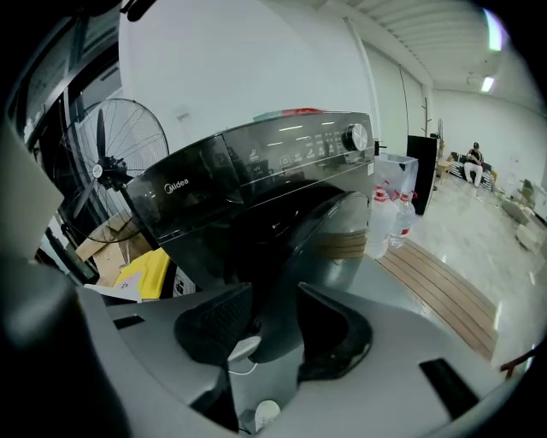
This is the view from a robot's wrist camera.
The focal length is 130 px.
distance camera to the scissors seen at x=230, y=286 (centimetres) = not in frame
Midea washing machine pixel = x=256, y=176
